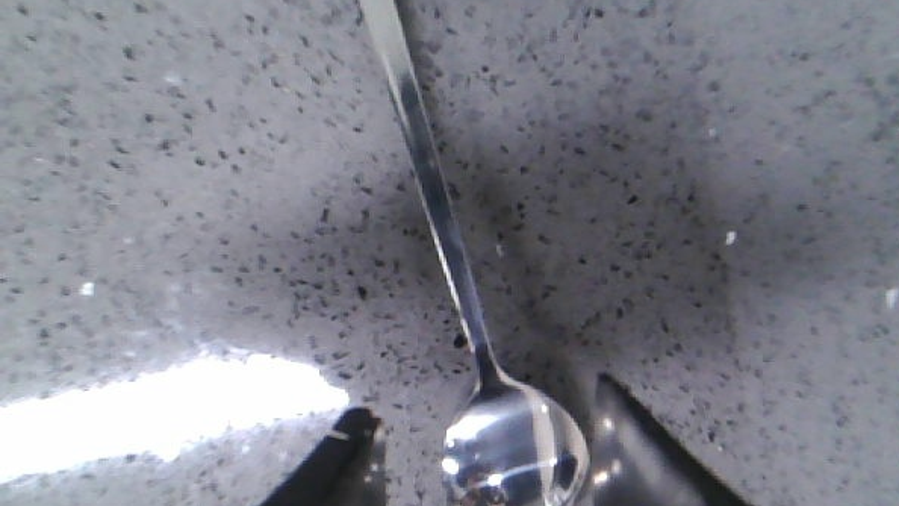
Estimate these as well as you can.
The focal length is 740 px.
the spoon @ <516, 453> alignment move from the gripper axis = Right by 0.6 cm; down by 4.4 cm.
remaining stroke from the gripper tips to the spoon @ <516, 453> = 6.3 cm.
